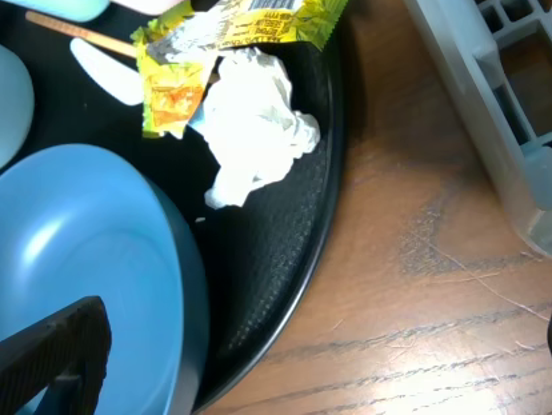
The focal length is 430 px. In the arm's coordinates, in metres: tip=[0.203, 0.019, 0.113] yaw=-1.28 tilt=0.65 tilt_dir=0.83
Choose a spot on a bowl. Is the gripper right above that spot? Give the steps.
Bowl: pixel (71, 234)
Going straight down, the gripper lands at: (423, 273)
Gap right in the picture ~ -0.223 m
Gap up in the picture ~ 0.015 m
Picture right, in the arm's axes = (cos(yaw), sin(yaw)) = (cos(-1.28), sin(-1.28)) = (0.287, -0.958)
Picture up, in the arm's axes = (-sin(yaw), cos(yaw)) = (0.958, 0.287)
Move = gap right * picture right + gap up * picture up = -0.223 * (0.287, -0.958) + 0.015 * (0.958, 0.287) = (-0.050, 0.218) m
New position = tip + move = (0.203, 0.019) + (-0.050, 0.218) = (0.153, 0.237) m
Length of the move = sqrt((-0.050)**2 + 0.218**2) = 0.224 m
Lined up (within 0.02 m)? 0.224 >= 0.02, so no
